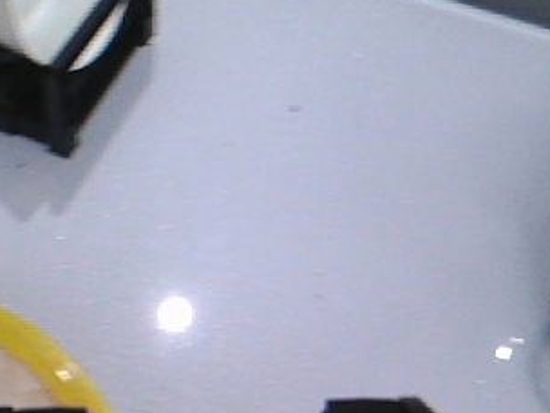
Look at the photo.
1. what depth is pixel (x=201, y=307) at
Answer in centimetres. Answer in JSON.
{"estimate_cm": 50.6}
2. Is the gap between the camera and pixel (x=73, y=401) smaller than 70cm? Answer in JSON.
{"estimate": true}
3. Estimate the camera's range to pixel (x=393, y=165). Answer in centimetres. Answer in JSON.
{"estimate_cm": 57.5}
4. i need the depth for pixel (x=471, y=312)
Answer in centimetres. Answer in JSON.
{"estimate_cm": 52.2}
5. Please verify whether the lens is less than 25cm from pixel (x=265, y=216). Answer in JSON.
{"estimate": false}
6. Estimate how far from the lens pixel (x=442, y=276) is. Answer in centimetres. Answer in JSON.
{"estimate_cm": 53.4}
